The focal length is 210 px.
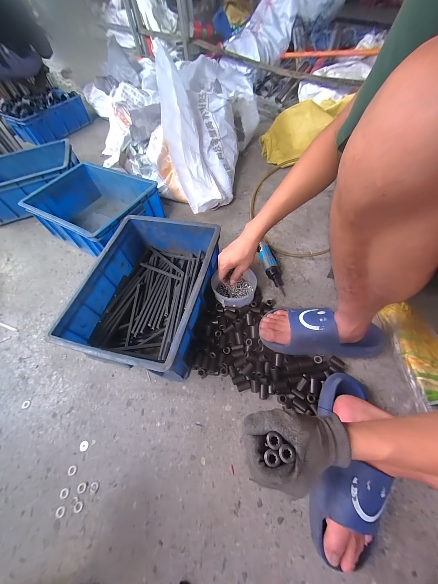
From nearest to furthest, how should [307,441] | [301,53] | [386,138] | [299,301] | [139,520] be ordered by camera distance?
[386,138] → [307,441] → [139,520] → [299,301] → [301,53]

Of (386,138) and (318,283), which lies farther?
(318,283)

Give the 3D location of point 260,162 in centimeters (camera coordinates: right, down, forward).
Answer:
(20.5, -63.7, 104.4)

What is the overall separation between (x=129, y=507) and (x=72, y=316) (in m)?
0.409

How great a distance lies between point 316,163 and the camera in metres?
0.405

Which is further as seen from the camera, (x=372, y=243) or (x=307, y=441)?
(x=307, y=441)

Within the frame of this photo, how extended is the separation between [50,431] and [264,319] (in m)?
0.559

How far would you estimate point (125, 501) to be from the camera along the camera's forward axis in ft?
1.359

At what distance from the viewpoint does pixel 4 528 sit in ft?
1.346

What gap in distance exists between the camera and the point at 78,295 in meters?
0.510

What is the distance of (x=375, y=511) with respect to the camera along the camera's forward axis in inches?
12.65

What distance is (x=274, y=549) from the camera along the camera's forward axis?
362 mm

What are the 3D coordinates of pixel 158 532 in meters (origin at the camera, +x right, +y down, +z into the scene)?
(-0.110, 0.440, 0.389)

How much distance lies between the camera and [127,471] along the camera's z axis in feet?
1.440

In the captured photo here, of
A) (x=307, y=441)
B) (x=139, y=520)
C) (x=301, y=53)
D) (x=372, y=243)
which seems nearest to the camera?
(x=372, y=243)

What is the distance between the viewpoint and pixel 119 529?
15.47 inches

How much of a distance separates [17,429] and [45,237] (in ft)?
2.249

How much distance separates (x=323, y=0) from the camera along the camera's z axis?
1.381 m

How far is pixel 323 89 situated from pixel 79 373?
166.8 cm

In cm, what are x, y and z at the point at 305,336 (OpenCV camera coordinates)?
(19.2, 9.9, 47.2)

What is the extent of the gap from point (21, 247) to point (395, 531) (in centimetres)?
132.1

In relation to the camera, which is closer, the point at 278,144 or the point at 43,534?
the point at 43,534

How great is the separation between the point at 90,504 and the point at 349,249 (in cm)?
64.0
